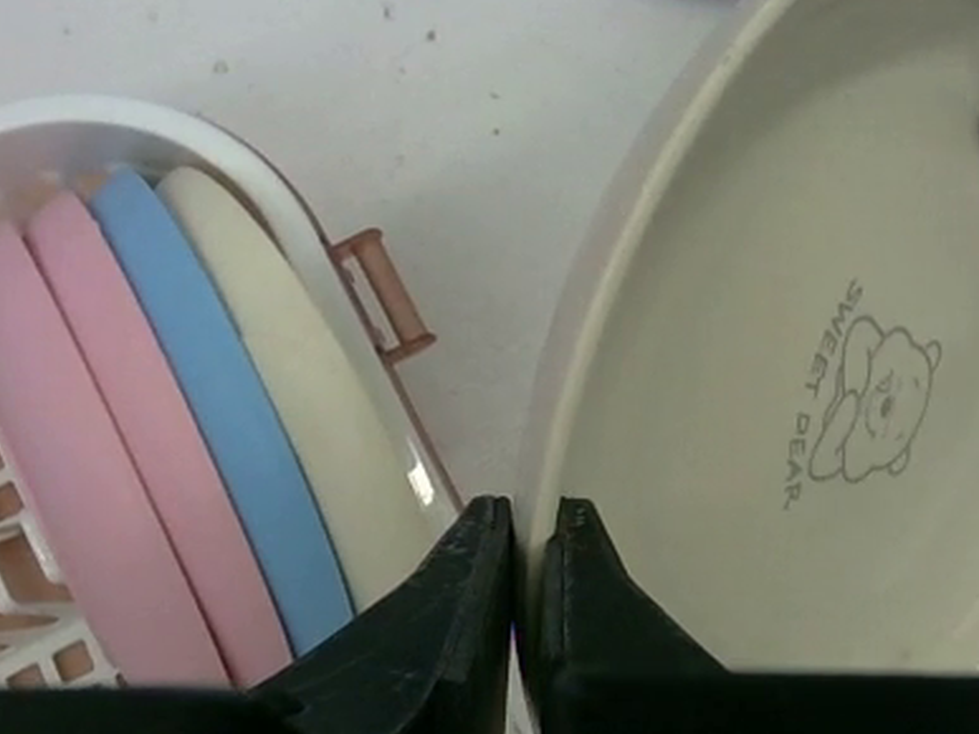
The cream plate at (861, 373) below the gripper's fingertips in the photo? No.
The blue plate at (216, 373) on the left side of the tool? Yes.
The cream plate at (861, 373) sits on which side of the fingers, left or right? Going by the photo, right.
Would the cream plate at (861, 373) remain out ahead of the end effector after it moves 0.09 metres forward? No.
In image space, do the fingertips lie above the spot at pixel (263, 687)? Yes.
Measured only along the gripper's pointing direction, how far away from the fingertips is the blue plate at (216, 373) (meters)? Still 0.10 metres.
